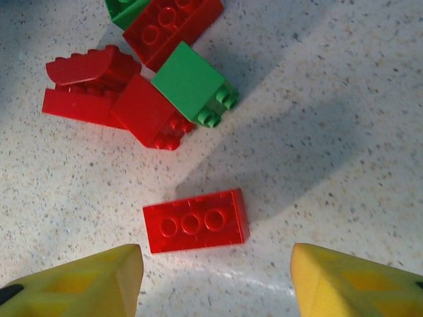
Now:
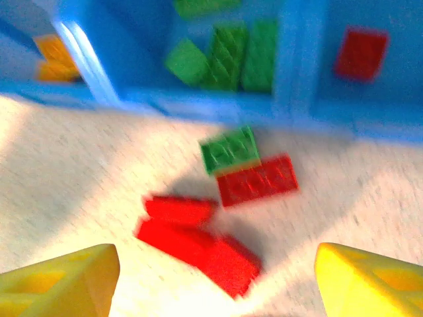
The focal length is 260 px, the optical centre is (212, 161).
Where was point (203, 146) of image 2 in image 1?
out of view
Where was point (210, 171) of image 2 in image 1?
[116, 16]
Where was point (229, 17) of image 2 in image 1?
out of view
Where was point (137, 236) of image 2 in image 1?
[46, 110]
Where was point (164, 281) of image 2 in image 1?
[96, 168]
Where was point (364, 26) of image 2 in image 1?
out of view
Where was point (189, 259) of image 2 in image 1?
[99, 119]
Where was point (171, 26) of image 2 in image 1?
out of view
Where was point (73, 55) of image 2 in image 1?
out of view
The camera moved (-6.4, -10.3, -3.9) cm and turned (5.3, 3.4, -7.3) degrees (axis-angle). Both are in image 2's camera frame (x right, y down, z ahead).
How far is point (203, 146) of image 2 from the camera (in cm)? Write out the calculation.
Match in image 1: out of view, so can't triangulate
Depth by eye ≈ 23.0 cm
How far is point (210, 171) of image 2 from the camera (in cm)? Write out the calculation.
Match in image 1: (116, 16)
Lens distortion: small
Without the rotation = (116, 16) rotated by (-5.3, -3.4, 7.3) degrees = (121, 32)
Shift in y = 32 − 171 = -139 px
Pixels from centre = 32 − 161 = -129 px
Depth = (focal length × move down − pixels from centre × move ahead) / shift = (260 × (-10.3) − (-129) × (-3.9)) / (-139) = (-2678 − 503.1) / (-139) = -3181.1 / (-139) = 22.9 cm
